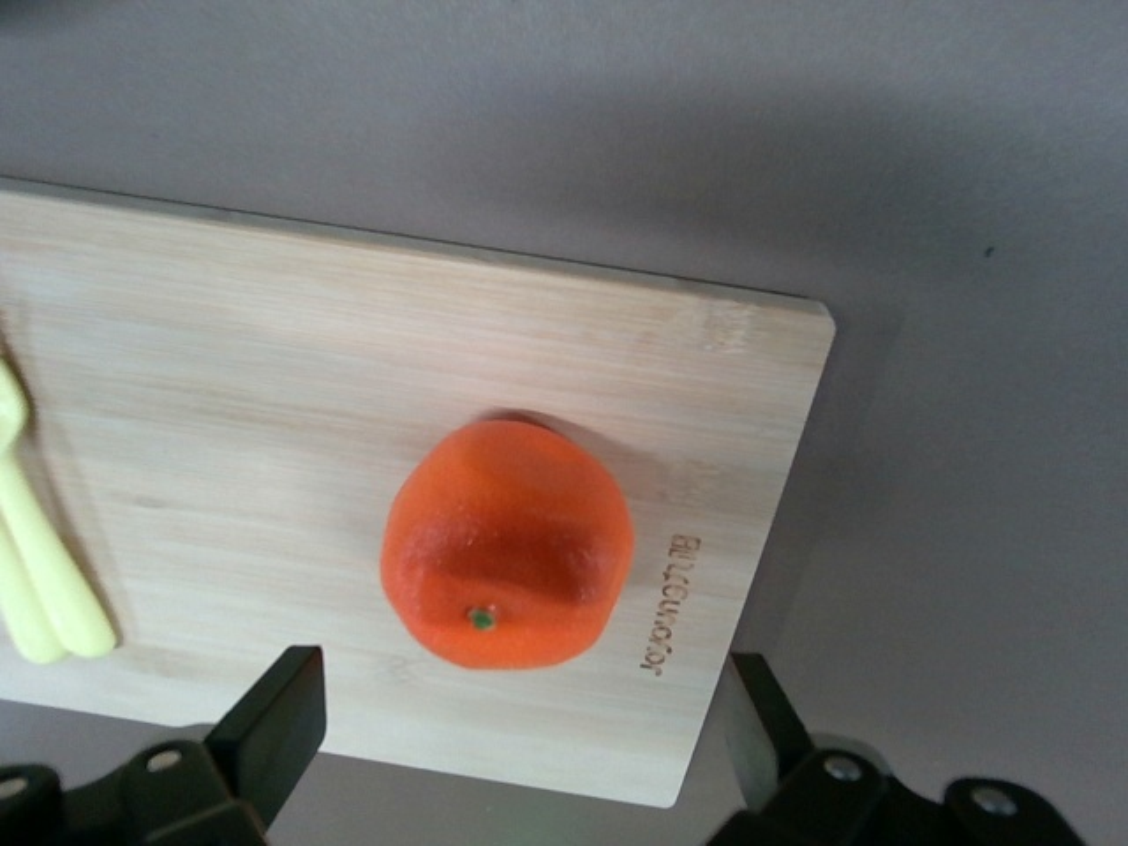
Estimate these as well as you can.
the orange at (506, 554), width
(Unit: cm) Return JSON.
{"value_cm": 6.9}
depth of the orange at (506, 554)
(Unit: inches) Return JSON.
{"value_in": 7.1}
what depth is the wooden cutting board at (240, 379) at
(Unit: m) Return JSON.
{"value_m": 0.222}
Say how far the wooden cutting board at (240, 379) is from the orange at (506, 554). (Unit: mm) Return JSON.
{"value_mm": 112}
